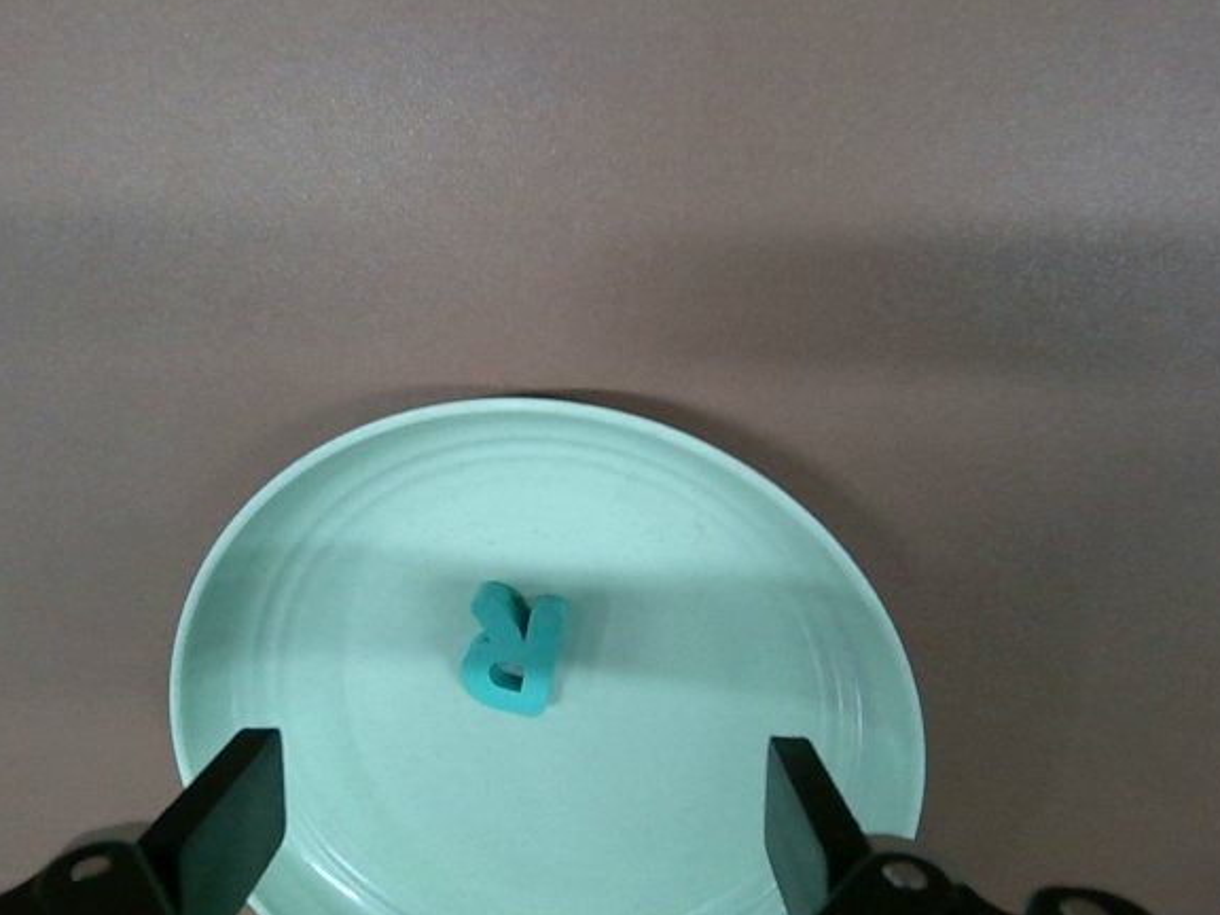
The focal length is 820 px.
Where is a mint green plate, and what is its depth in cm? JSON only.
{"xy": [587, 833], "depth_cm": 24.6}
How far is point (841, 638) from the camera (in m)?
0.208
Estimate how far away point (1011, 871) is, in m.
0.240
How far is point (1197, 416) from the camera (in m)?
0.199
